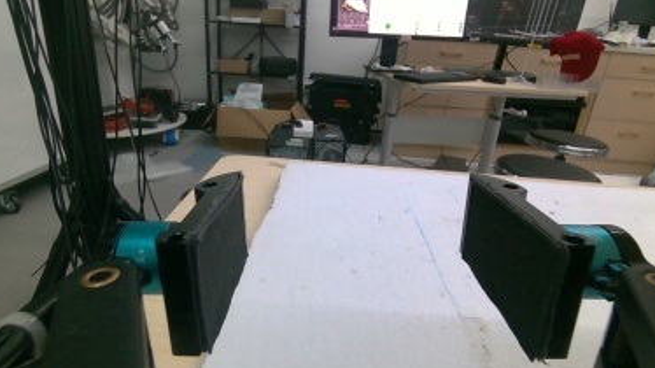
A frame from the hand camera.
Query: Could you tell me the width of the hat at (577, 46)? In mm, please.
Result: 193 mm
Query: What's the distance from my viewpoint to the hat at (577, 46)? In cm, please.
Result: 151.1 cm
